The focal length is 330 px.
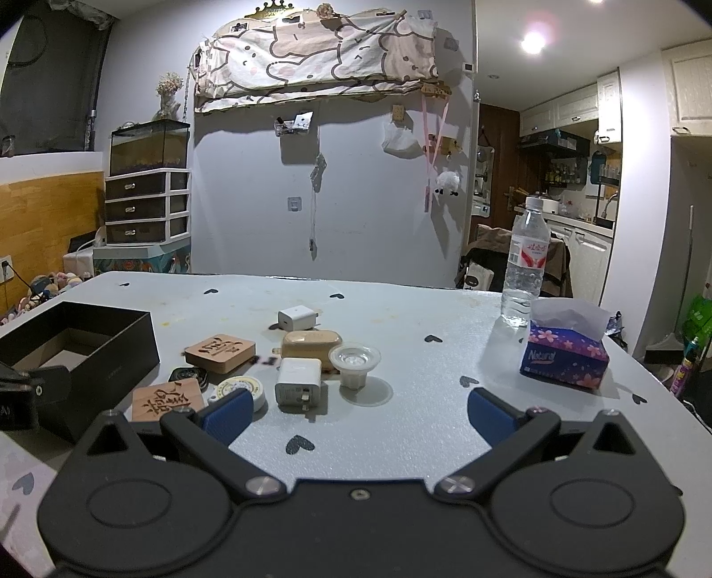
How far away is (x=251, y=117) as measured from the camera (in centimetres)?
109.1

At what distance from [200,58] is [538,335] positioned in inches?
59.19

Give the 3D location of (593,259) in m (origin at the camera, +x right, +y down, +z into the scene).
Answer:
(1.483, -0.313, 1.738)

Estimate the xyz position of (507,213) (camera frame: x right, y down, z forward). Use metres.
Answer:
(1.487, -0.976, 3.078)

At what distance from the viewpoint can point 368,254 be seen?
1277 millimetres

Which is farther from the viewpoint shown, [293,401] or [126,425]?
[293,401]

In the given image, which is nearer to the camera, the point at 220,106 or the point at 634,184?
the point at 220,106

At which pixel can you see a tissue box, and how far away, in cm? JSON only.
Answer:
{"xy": [564, 356], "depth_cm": 35.3}

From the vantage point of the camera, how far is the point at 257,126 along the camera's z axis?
3.625 feet

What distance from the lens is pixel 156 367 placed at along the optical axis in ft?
1.15

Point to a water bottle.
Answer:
(524,262)

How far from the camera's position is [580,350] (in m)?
0.34

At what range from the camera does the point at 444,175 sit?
112.4 cm

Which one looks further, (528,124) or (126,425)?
(528,124)

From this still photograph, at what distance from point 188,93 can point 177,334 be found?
47.59 inches

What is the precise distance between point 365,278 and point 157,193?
881 mm

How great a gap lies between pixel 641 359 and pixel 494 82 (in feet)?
7.74

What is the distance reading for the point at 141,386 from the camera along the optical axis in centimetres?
31.0

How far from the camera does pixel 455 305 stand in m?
0.62
